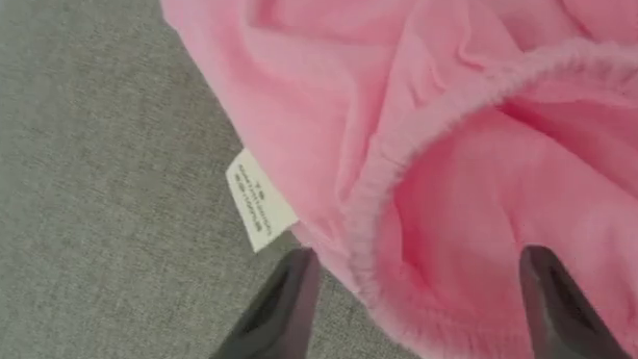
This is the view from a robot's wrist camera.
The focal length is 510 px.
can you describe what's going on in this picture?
a piece of soft pink fabric with a gathered, stretchy-looking edge is lying crumpled on a plain grey surface. a little white tag with printing on it sticks out from the cloth. two dark, blurry gripper fingers poke in from the bottom of the view.
What's the depth of the spot at pixel (551, 306) in this frame? (in millimetres) Answer in JSON.
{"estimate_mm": 79}
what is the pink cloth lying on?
a grey surface
Work out whether the spot at pixel (485, 253) or the spot at pixel (208, 173) is the more distant one. Answer in JSON.
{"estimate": "spot at pixel (208, 173)"}
Tell me the distance from the viewpoint to the spot at pixel (139, 168). (in millimetres) Answer in JSON.
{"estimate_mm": 209}
From the camera's point of view, which is nearer: the small white label at (258, 198) or the spot at pixel (334, 104)? Answer in JSON.
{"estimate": "spot at pixel (334, 104)"}
